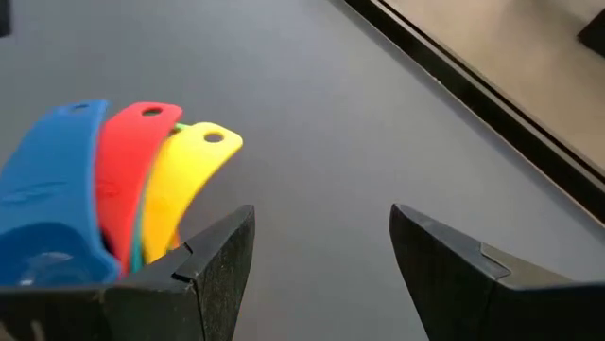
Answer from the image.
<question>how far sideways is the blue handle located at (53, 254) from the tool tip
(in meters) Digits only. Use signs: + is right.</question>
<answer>-0.093</answer>
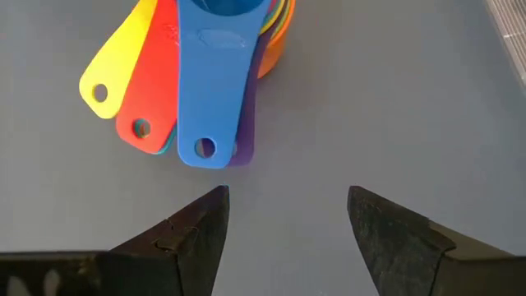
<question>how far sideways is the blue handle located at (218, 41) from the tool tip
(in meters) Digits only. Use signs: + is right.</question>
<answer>-0.035</answer>
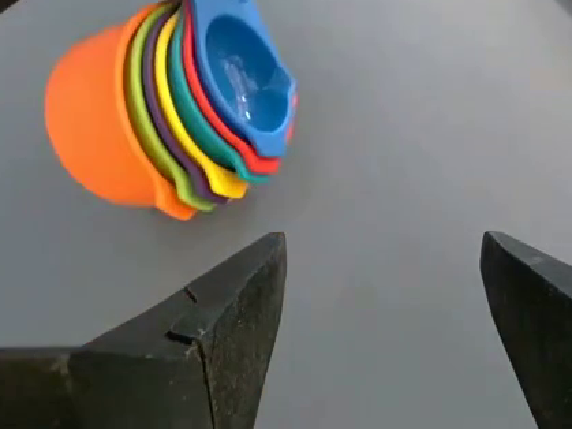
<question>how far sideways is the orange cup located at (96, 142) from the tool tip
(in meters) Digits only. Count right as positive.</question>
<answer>-0.096</answer>
